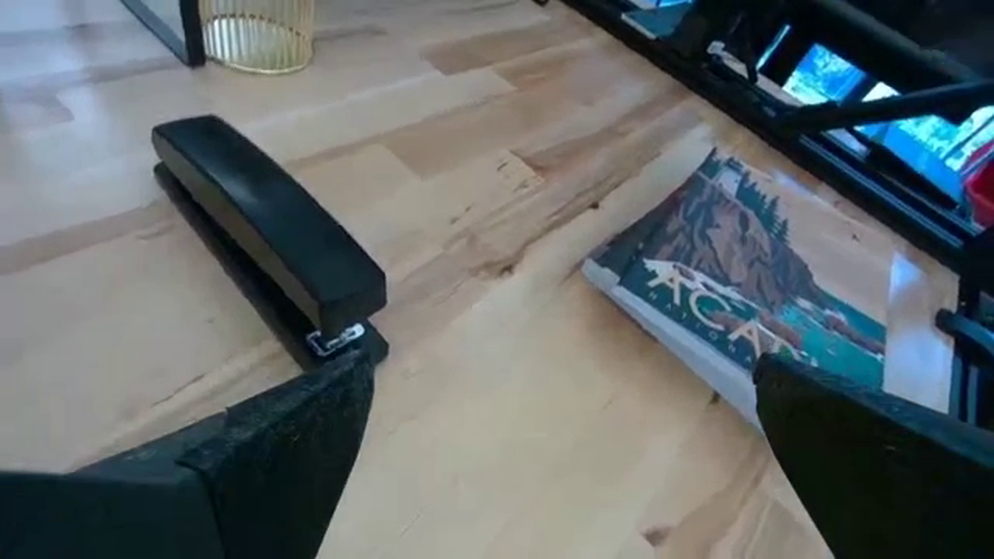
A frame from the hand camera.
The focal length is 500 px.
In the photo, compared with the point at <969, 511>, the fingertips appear higher.
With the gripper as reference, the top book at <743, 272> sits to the right.
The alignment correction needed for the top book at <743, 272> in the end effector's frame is 14.1cm to the right and 4.5cm down.
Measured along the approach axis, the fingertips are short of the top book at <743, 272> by 20.2cm.
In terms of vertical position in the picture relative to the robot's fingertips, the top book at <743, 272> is further up.
